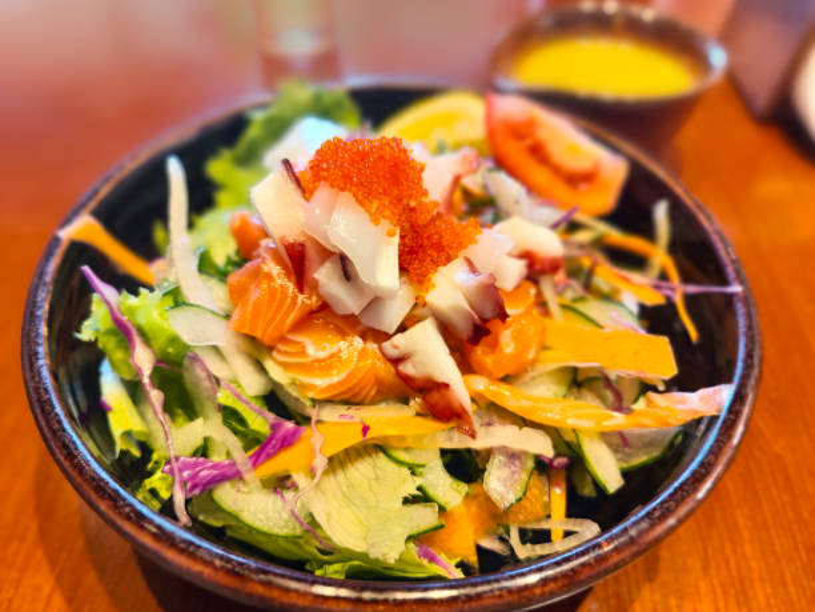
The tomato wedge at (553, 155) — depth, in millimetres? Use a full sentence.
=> The tomato wedge at (553, 155) is at a depth of 322 millimetres.
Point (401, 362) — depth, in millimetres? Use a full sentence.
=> Point (401, 362) is at a depth of 245 millimetres.
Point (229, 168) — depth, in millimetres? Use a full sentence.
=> Point (229, 168) is at a depth of 334 millimetres.
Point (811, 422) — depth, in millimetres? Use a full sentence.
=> Point (811, 422) is at a depth of 297 millimetres.
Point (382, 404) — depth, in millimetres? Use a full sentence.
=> Point (382, 404) is at a depth of 252 millimetres.
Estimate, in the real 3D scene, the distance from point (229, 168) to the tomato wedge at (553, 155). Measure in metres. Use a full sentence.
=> distance from point (229, 168) to the tomato wedge at (553, 155) is roughly 0.105 metres
